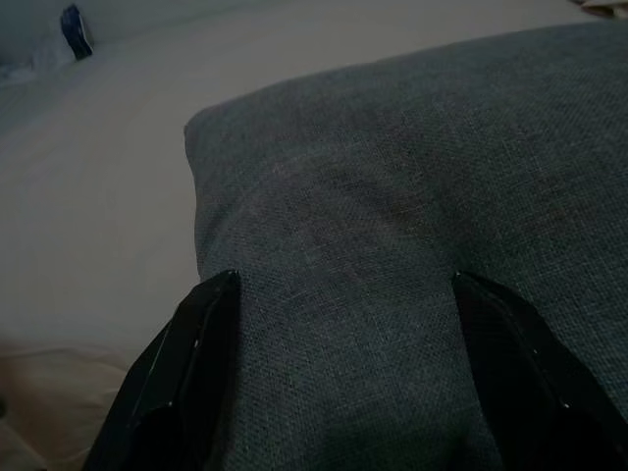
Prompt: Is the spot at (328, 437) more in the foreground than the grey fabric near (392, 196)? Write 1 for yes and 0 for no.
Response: 1

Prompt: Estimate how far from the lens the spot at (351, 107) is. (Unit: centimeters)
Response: I'd estimate 14 cm.

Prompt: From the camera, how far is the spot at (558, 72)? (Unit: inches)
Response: The spot at (558, 72) sits about 5 in away.

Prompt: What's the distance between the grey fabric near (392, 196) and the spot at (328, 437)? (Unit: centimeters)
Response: Looks like 7 cm.

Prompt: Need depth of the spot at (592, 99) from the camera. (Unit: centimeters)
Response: Maybe 11 cm.

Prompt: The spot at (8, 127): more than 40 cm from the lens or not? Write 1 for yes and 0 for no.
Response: 1

